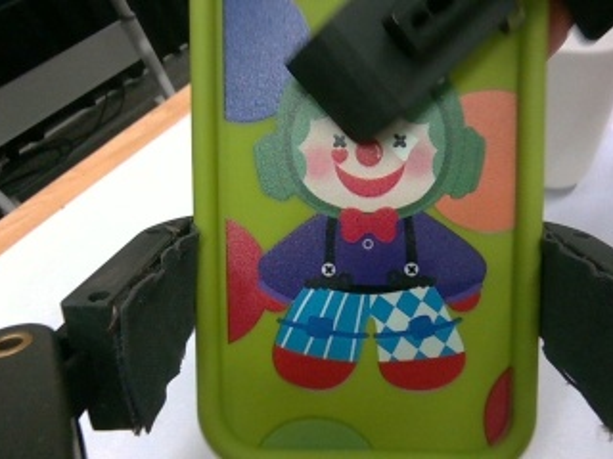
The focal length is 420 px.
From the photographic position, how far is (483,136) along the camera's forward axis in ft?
0.273

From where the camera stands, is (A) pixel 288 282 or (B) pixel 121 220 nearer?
(A) pixel 288 282

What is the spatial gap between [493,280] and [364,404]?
0.036 metres

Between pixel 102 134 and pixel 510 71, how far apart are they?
2060mm

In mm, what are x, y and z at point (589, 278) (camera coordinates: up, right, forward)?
(-8, 48, 68)

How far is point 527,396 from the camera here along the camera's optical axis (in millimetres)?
81

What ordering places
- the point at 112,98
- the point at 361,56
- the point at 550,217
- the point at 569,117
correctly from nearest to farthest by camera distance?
the point at 361,56, the point at 569,117, the point at 550,217, the point at 112,98

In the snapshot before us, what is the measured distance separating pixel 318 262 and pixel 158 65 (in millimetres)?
1849

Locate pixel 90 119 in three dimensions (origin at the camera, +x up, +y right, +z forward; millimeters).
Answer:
(517, -1009, 1981)

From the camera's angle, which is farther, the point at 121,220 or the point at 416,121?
the point at 121,220

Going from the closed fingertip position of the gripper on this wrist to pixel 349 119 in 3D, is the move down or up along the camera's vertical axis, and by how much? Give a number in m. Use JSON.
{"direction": "up", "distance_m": 0.030}

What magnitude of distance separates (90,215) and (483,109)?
35.5cm

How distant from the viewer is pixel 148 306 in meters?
0.067

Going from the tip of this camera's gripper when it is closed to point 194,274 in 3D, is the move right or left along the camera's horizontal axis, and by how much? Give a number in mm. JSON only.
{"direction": "left", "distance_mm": 36}

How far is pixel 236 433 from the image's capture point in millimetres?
87

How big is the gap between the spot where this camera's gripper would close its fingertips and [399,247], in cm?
2.9

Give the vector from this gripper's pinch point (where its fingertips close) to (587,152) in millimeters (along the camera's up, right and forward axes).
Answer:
(51, 142, 112)

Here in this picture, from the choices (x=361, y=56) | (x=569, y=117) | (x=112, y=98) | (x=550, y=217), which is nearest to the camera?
(x=361, y=56)

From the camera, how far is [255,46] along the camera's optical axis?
0.087 metres

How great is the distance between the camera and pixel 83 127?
76.80 inches

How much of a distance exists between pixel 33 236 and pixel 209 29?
352 mm

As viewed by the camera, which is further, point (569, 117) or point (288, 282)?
point (569, 117)

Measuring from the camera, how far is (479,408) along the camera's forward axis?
0.083 meters

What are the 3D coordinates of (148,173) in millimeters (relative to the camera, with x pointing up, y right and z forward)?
(51, -143, 383)

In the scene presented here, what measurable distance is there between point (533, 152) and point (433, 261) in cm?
2.9

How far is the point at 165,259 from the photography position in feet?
0.241

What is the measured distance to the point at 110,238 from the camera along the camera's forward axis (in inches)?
13.09
